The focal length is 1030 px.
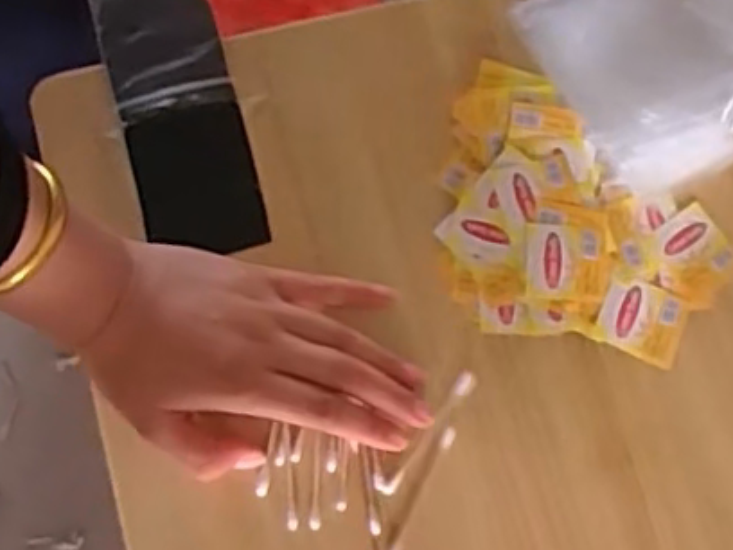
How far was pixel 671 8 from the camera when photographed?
0.579 metres

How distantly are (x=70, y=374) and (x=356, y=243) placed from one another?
565mm

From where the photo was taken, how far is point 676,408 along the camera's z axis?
537 millimetres

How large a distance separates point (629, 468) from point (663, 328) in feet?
0.247

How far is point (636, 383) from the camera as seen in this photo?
0.539m

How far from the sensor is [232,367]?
0.476 meters

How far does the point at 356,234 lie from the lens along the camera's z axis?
0.541 meters

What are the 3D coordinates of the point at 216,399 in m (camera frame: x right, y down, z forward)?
(-0.070, 0.058, 0.478)

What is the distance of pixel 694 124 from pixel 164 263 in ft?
0.925

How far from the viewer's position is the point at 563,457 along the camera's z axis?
522 millimetres

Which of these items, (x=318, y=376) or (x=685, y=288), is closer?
(x=318, y=376)

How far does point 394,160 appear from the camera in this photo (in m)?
0.553

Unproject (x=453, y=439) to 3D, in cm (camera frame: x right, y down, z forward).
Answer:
(4.3, 8.1, 51.8)

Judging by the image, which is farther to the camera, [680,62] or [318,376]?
[680,62]

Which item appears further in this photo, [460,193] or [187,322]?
[460,193]

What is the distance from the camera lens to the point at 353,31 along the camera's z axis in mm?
568

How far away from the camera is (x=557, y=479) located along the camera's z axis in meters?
0.519

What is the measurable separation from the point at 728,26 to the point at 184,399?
0.360 m

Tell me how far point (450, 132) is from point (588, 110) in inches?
2.94

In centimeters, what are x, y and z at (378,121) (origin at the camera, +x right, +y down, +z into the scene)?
(0.6, -8.3, 55.8)
